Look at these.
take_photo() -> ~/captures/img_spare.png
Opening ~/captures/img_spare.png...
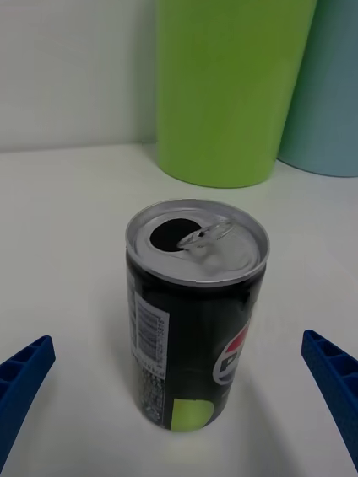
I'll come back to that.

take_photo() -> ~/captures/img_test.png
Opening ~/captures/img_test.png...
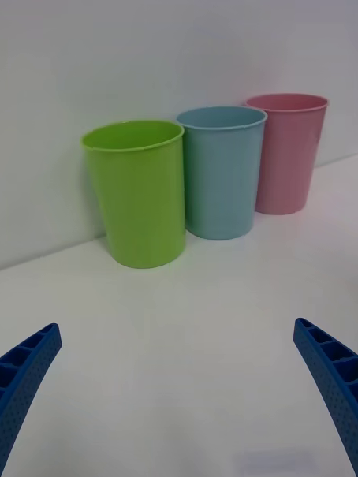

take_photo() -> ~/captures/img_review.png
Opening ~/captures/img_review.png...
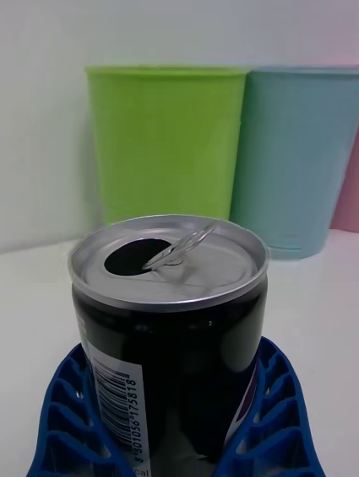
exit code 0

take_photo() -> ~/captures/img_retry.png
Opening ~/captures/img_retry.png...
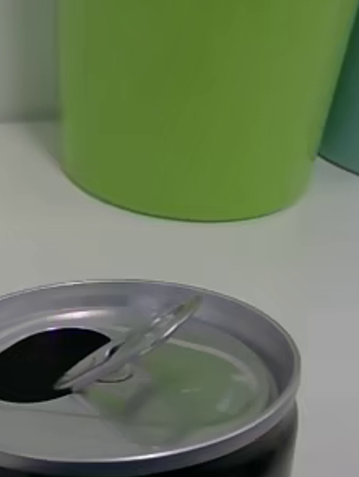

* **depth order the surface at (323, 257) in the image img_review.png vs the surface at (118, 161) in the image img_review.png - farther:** surface at (323, 257) in the image img_review.png
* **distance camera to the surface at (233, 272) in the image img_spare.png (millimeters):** 110
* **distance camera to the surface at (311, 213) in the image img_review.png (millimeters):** 399
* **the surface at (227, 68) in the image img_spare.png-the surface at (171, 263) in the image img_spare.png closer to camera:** surface at (171, 263) in the image img_spare.png
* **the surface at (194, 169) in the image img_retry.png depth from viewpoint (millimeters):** 324
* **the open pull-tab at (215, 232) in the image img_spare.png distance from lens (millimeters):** 129
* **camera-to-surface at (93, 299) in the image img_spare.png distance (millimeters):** 231
